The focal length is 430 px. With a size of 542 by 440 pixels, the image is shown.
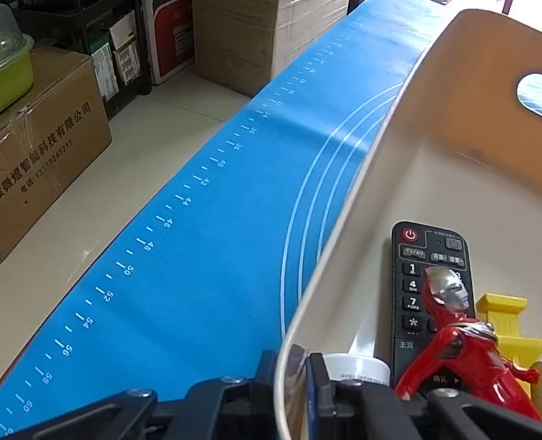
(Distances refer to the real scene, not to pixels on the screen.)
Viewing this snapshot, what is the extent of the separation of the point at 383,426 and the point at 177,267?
0.639 feet

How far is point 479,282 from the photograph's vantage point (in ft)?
0.82

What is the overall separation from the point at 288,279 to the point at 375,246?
5.6 centimetres

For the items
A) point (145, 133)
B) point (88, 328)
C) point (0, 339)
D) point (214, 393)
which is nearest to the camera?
point (214, 393)

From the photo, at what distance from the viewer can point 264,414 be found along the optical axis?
0.09 m

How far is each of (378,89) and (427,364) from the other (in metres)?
0.27

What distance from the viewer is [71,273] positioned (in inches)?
29.11

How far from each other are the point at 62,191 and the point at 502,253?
2.757ft

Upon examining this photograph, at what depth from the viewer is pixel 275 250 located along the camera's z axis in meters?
0.26

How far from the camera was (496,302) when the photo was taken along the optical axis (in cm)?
21.8

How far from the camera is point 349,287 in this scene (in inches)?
9.01

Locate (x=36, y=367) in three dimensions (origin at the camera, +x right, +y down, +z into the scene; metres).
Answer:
(-0.133, 0.079, 0.207)

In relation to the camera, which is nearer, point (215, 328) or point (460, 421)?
point (460, 421)

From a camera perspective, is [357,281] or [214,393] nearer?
[214,393]

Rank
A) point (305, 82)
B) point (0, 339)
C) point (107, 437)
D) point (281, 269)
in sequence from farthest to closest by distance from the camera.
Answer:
point (0, 339), point (305, 82), point (281, 269), point (107, 437)

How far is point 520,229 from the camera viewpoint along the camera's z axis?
0.906 ft

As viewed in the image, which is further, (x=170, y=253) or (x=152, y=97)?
(x=152, y=97)

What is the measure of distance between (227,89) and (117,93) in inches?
11.10

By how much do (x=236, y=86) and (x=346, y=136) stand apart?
807mm

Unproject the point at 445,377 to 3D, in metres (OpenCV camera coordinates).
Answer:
(0.078, 0.070, 0.174)

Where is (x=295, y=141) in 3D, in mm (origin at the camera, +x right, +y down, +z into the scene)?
(18, -59, 320)

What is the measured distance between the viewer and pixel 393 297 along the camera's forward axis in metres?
0.22

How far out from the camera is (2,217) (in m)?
0.71
